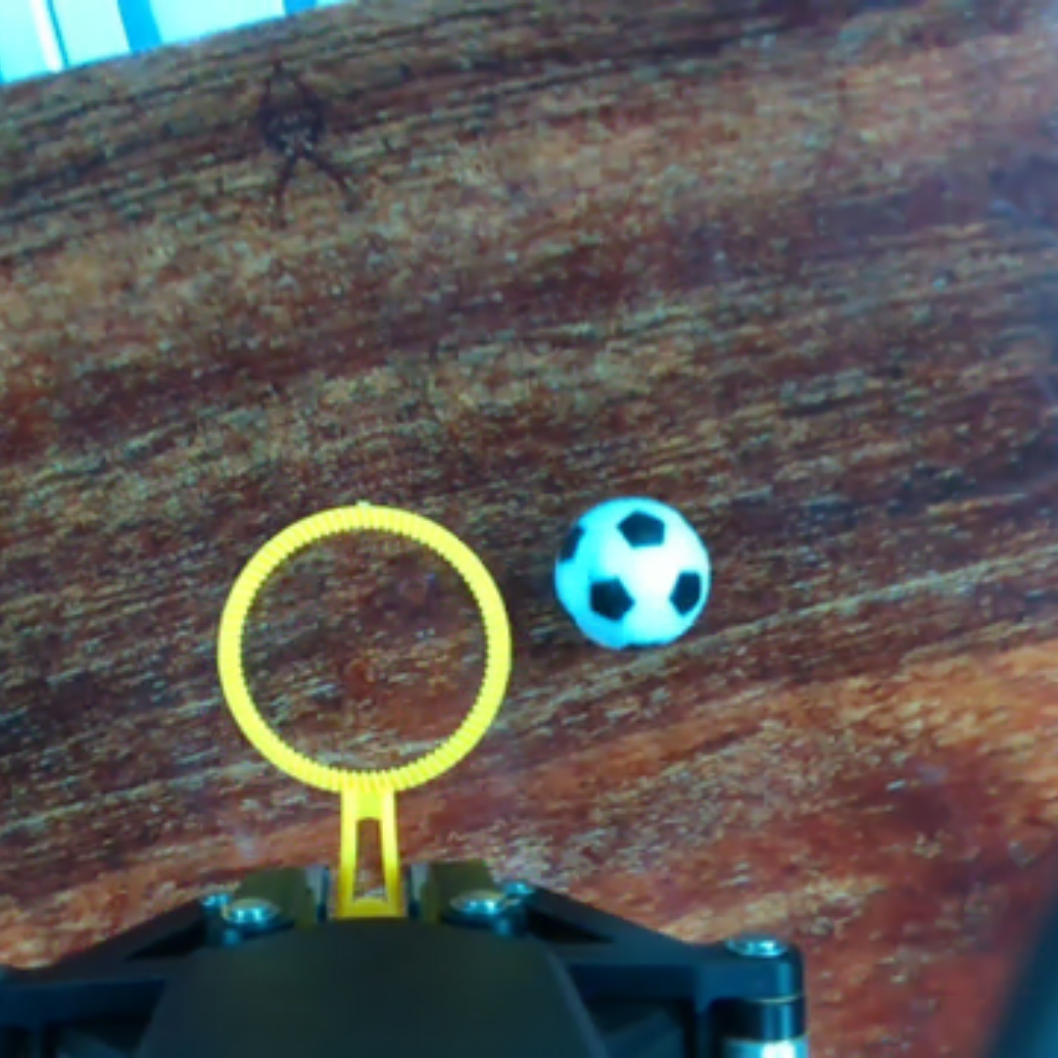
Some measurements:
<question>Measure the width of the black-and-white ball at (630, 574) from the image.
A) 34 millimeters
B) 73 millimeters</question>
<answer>A</answer>
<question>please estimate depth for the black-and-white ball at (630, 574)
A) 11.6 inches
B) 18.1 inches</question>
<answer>A</answer>
